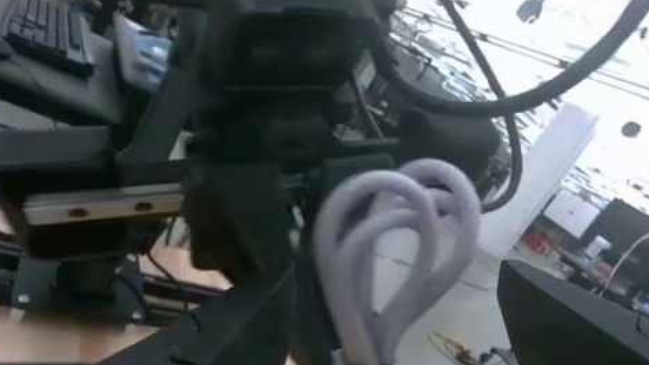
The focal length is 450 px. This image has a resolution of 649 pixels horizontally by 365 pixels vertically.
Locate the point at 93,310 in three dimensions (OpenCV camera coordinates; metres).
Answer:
(-0.244, 0.136, 0.485)

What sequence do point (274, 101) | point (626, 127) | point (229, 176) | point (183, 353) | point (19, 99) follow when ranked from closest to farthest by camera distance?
point (183, 353), point (229, 176), point (274, 101), point (19, 99), point (626, 127)

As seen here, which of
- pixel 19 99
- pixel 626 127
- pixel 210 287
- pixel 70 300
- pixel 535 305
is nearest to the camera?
pixel 535 305

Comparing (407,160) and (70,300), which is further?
(70,300)

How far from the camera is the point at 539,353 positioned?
0.08 metres

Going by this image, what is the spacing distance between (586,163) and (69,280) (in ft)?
14.81

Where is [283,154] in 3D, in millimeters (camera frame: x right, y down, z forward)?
(-15, -10, 171)

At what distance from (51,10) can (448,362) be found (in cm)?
278.7

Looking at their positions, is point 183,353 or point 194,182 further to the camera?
point 194,182

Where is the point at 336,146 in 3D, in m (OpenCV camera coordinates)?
(0.005, -0.014, 0.179)

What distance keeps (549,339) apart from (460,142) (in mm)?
115

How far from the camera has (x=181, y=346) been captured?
0.06m

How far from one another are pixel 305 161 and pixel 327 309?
58 millimetres

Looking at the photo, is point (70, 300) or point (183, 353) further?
point (70, 300)

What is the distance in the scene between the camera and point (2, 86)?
0.77 meters

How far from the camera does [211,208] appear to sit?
15.2 cm

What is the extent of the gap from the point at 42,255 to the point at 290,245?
0.09 meters

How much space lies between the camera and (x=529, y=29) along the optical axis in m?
4.45

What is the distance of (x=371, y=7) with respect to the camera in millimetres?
146

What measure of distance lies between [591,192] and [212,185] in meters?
4.54

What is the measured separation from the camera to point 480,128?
18.8 centimetres

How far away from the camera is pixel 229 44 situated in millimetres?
145

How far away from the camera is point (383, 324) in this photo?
114 mm
